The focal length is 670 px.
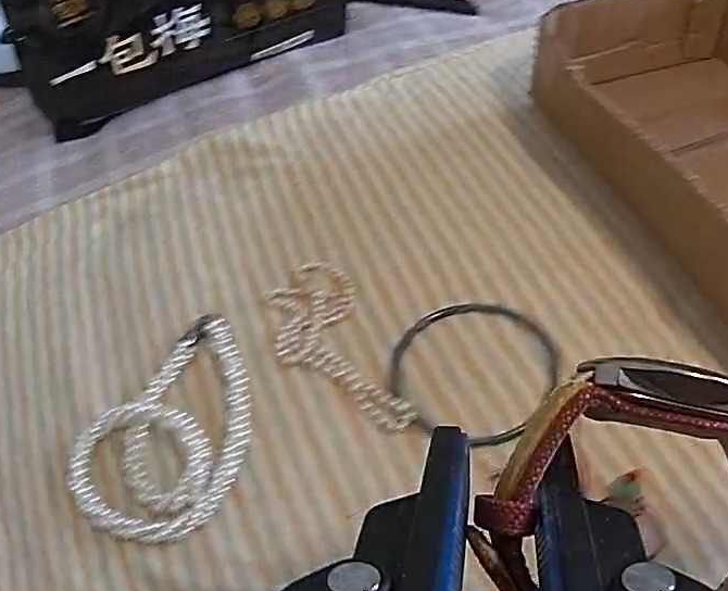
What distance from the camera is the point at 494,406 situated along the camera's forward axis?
0.270 metres

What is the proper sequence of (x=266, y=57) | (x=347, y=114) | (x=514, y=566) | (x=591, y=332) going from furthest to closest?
(x=266, y=57)
(x=347, y=114)
(x=591, y=332)
(x=514, y=566)

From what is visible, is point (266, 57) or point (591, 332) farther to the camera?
point (266, 57)

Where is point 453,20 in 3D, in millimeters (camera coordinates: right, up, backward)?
(63, 211, -480)

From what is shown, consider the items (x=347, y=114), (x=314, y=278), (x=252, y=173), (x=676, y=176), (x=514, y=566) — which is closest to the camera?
(x=514, y=566)

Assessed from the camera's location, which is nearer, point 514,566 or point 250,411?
point 514,566

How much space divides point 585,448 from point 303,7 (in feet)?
1.136

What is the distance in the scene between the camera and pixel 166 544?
24.6 centimetres

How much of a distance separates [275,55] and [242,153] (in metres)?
0.116

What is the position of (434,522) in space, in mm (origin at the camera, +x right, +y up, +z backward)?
(9, -33, -93)

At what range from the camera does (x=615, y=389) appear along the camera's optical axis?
104 millimetres

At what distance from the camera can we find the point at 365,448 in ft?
0.868

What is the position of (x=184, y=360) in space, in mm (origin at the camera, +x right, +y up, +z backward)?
(-83, -29, -298)

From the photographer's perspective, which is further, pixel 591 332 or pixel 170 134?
pixel 170 134

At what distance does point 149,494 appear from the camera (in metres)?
0.258

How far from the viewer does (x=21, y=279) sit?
34.3 centimetres

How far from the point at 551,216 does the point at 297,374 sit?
0.497ft

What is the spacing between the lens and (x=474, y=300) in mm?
303

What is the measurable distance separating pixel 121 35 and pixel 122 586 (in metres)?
0.327

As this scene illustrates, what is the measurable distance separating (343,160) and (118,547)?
0.236 metres

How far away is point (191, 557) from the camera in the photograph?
24.1cm

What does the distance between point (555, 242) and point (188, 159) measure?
0.219 meters

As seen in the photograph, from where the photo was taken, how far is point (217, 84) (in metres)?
0.445
